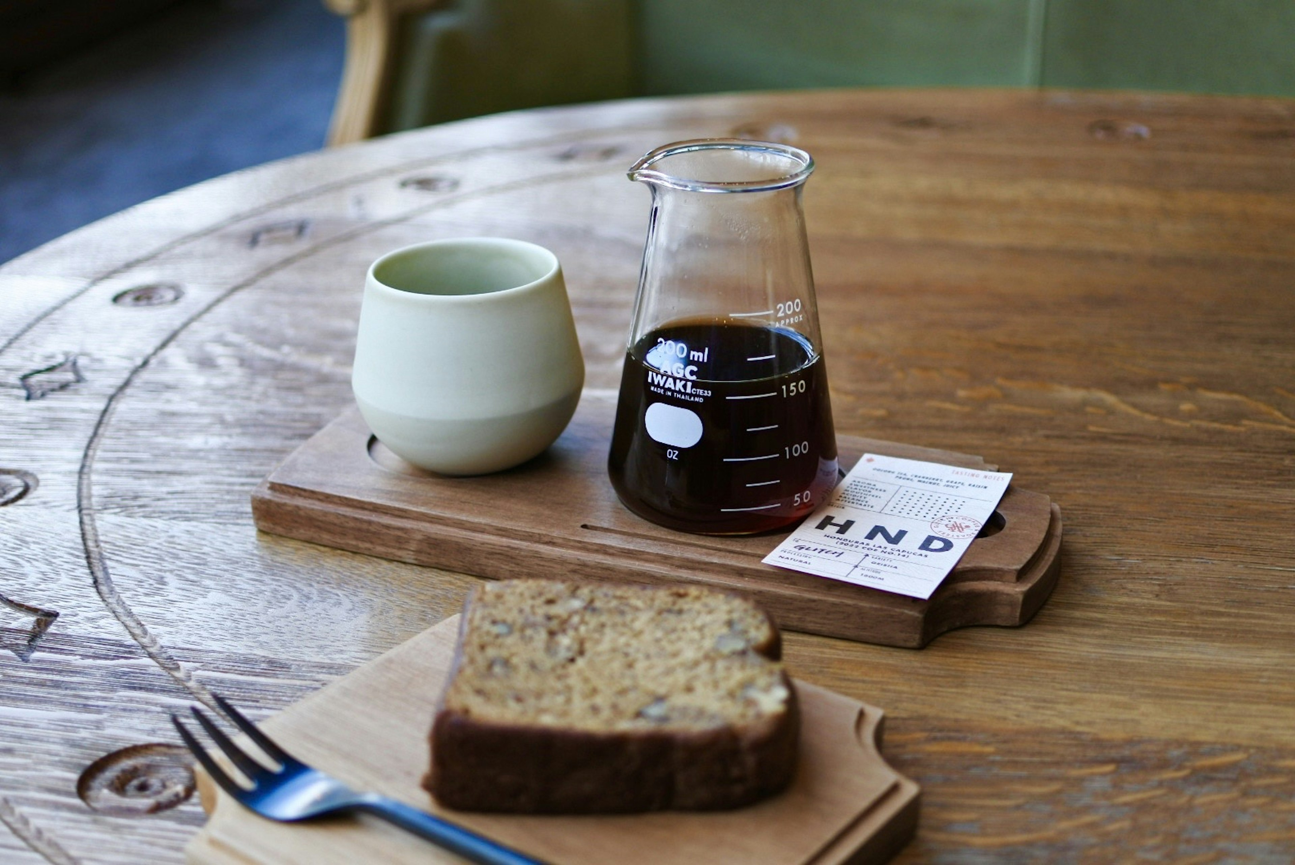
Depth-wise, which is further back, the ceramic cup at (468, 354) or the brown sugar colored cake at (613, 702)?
The ceramic cup.

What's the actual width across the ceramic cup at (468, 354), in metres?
Approximately 0.073 metres.

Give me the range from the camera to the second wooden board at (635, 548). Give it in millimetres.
Approximately 571 millimetres.

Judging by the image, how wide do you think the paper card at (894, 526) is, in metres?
Approximately 0.046 metres.

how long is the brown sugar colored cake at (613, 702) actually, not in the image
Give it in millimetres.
Approximately 89 millimetres.

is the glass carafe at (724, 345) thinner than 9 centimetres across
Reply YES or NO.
YES.

